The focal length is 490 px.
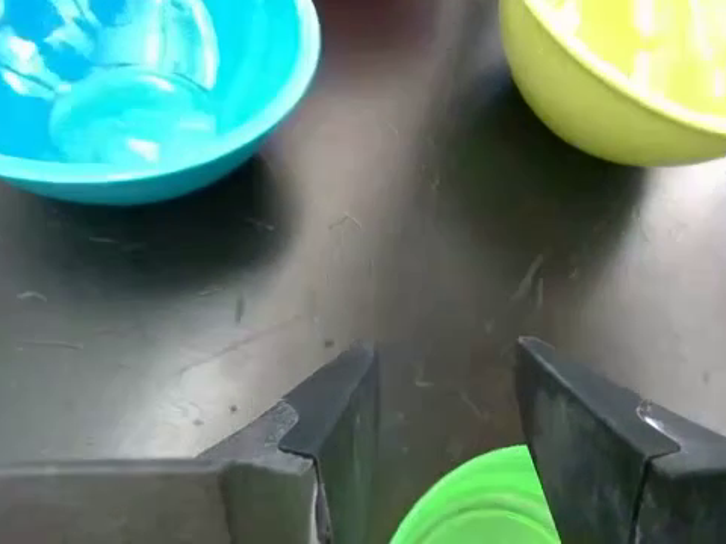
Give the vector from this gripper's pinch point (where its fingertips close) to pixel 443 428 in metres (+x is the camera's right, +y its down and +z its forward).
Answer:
(0.015, 0.046, 0.095)

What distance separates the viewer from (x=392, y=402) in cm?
20.5

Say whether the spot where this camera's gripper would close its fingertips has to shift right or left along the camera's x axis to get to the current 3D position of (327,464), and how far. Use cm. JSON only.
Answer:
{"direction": "left", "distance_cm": 2.3}

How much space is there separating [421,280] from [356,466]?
0.161 metres

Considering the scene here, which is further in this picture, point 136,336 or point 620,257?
point 620,257

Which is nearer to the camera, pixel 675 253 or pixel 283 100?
pixel 283 100

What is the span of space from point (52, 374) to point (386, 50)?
248 mm

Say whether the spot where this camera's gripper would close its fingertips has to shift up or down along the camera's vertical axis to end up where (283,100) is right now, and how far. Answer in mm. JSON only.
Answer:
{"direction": "up", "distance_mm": 83}

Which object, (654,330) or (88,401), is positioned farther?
(654,330)

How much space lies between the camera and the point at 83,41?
23.4 centimetres

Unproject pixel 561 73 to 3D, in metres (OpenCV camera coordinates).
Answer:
(0.094, -0.094, 0.223)

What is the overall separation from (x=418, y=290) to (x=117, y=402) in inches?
5.16

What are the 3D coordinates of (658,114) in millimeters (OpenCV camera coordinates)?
(129, -69, 203)

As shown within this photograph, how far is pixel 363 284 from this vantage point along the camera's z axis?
228mm

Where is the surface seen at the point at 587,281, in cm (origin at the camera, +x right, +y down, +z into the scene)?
(12.2, 0.5, 25.5)

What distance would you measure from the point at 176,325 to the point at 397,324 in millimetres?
93

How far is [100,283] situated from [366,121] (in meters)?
0.156

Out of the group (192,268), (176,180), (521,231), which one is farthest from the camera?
(521,231)

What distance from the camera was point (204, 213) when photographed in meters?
0.229

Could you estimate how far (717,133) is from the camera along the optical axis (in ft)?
0.654

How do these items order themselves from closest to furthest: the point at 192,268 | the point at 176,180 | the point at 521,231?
the point at 176,180
the point at 192,268
the point at 521,231

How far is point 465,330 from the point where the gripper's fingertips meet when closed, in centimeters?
12.3

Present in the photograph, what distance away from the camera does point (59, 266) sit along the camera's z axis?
8.07 inches

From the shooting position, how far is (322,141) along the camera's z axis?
0.859 ft

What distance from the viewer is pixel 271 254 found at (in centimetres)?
22.6

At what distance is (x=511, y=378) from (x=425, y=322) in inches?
1.86

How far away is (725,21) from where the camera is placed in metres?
0.273
